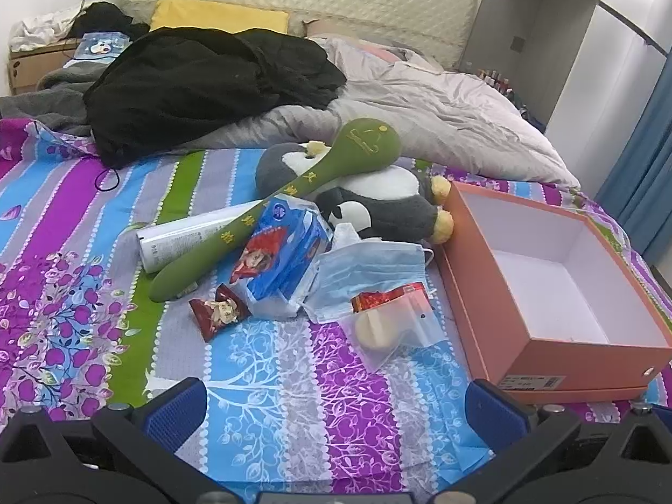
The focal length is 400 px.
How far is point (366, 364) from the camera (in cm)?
45.5
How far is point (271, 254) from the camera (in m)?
0.505
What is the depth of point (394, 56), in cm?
131.9
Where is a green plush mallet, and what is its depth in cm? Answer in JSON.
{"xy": [365, 143], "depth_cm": 58.8}
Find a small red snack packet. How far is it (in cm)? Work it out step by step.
Position in the image: (213, 316)
Endpoints: (196, 322), (240, 299)
Size in pixels = sqrt((240 - 196)^2 + (322 - 299)^2) = 50 px
Real size ≈ 5.9 cm
Distance = focal length * real size / size in pixels = 400 * 5.9 / 50 = 47.2 cm
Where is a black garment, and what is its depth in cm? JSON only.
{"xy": [177, 85], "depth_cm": 62.3}
